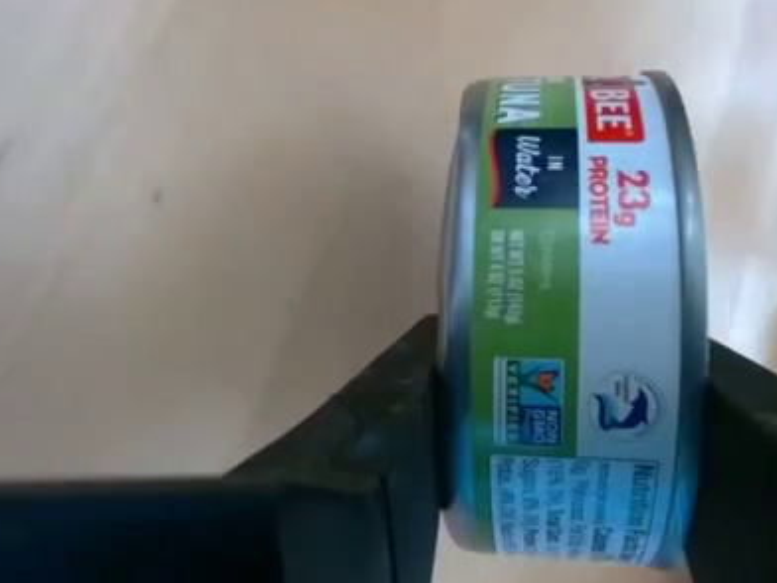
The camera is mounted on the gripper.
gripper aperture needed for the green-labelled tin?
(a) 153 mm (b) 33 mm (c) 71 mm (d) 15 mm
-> b
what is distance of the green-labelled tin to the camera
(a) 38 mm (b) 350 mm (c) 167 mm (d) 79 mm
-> d
